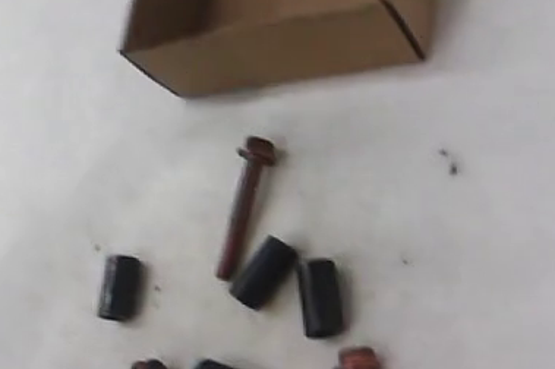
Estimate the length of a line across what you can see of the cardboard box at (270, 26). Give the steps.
Physical span ≈ 15.7 cm
Edge pixels: (128, 26), (432, 26)
Apparent span = 432 − 128 = 304 px
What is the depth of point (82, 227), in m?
0.426
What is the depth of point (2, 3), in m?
0.532
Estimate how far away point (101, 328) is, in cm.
39.6
